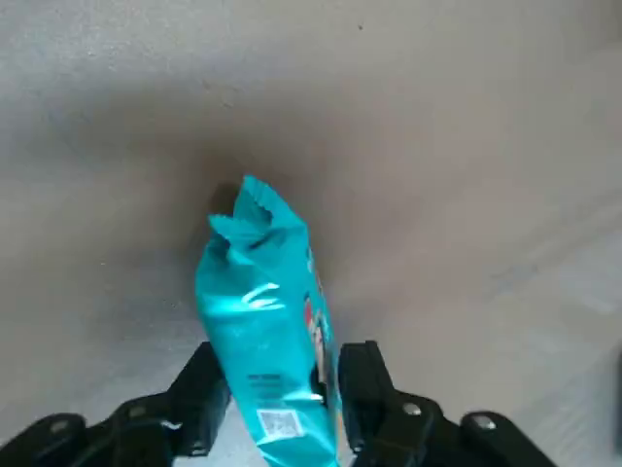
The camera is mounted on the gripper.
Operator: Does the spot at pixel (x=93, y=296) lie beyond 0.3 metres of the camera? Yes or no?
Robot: no
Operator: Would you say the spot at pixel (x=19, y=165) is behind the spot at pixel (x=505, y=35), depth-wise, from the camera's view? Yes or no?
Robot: no
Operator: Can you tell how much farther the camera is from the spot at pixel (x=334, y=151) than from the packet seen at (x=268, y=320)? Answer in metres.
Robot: 0.039
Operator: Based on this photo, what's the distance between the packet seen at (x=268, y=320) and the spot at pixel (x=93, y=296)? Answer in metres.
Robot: 0.077
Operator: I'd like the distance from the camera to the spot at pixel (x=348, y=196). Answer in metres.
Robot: 0.166
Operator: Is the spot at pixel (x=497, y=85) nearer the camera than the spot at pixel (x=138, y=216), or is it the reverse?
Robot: spot at pixel (x=138, y=216)
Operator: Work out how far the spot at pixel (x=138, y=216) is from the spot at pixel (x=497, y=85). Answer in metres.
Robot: 0.165
